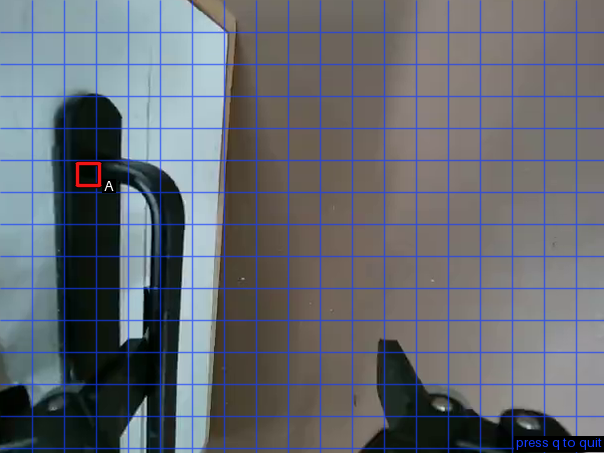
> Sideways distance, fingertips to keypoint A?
left by 5.8 cm
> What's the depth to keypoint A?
12.9 cm
